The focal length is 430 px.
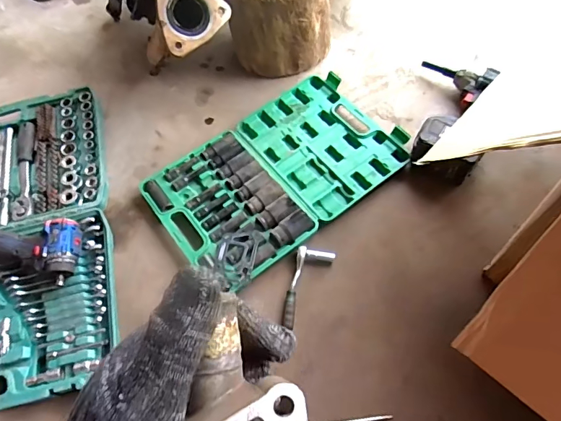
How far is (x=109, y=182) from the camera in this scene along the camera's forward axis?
34.33 inches

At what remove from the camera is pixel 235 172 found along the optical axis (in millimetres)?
841

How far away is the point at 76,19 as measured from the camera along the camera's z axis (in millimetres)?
1152

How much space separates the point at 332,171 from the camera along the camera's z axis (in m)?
0.846

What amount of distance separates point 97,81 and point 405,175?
29.47 inches

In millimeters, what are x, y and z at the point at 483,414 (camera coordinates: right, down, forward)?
(300, 302, 650)

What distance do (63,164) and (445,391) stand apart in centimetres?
81.4

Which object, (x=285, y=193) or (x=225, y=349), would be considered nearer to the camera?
(x=225, y=349)

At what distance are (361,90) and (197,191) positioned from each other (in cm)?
43.7

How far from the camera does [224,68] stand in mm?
1038

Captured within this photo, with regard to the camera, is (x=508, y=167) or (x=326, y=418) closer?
(x=326, y=418)

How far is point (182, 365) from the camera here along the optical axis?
185 mm

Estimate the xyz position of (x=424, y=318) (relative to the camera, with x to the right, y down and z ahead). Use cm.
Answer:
(23.6, 17.7, 71.2)

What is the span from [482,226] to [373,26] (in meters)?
0.579

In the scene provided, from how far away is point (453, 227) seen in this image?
2.584 ft

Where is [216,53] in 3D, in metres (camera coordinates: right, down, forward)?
(-0.164, -0.397, 1.069)

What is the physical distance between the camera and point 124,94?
3.254 ft

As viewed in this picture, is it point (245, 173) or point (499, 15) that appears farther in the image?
point (499, 15)

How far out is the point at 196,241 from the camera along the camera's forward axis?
77.5 cm

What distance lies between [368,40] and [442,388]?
2.548 feet

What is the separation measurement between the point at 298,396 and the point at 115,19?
1198mm

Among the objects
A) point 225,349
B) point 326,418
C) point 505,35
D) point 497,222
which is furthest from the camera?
point 505,35

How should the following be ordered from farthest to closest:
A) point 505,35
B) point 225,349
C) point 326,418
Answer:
point 505,35
point 326,418
point 225,349
